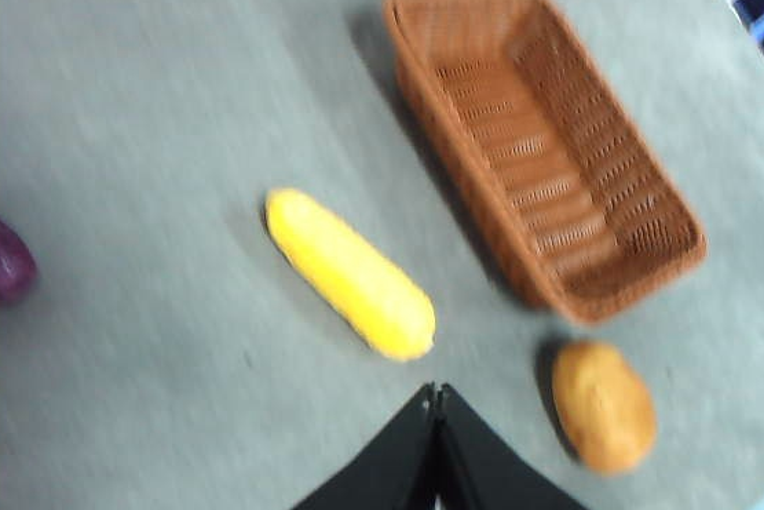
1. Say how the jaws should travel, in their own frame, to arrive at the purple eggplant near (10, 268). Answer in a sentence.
The hand-frame displacement from the fingertips to the purple eggplant near (10, 268) is 20.2 cm to the left, 2.8 cm down and 16.7 cm forward.
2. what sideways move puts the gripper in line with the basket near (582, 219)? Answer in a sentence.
The left/right displacement of the basket near (582, 219) relative to the tool tip is 13.0 cm to the right.
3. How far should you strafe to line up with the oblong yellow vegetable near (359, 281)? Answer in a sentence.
The side offset from the fingertips to the oblong yellow vegetable near (359, 281) works out to 4.6 cm to the left.
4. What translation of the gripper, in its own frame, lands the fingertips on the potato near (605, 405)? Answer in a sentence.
The hand-frame displacement from the fingertips to the potato near (605, 405) is 11.1 cm to the right, 15.0 cm down and 24.1 cm forward.
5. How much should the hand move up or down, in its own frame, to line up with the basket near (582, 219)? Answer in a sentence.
For the arm to point straight at the basket near (582, 219), its up/down shift in gripper coordinates is 7.3 cm down.
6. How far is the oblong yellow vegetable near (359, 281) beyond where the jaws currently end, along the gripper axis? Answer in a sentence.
The approach-axis offset between the TCP and the oblong yellow vegetable near (359, 281) is 23.8 cm.
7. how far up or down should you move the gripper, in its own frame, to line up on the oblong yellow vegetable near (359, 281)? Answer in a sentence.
For the arm to point straight at the oblong yellow vegetable near (359, 281), its up/down shift in the gripper's frame is 6.2 cm down.
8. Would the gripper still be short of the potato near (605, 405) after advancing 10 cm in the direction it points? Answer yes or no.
Yes.
